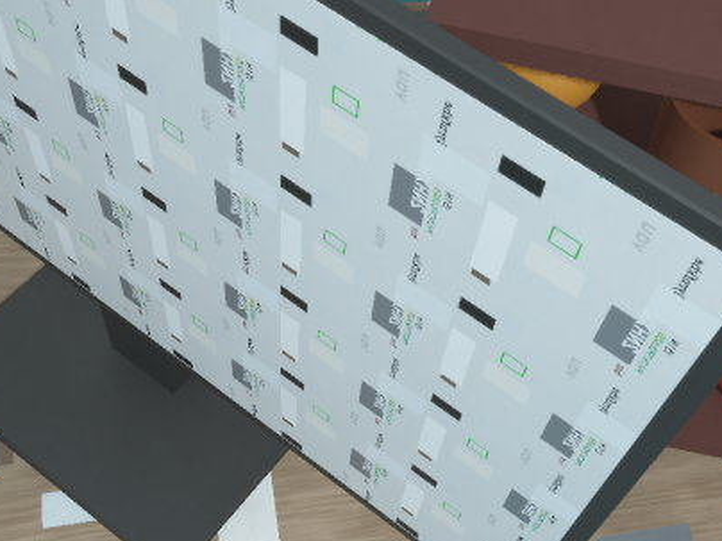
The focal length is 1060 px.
Seen from the camera, the monitor @ column 236, row 190 lies at a depth of 409 millimeters.
The distance separating pixel column 92, row 497 and pixel column 512, row 147 is roughly 471 millimeters.
Measured from the camera, the closer of pixel column 349, row 465 and pixel column 597, row 238 is pixel column 597, row 238.
The Euclidean distance from the monitor @ column 236, row 190 to pixel column 186, row 24 measures 80 millimeters.
Seen from the camera, of pixel column 186, row 24 and pixel column 92, row 497 the further one is pixel column 92, row 497.
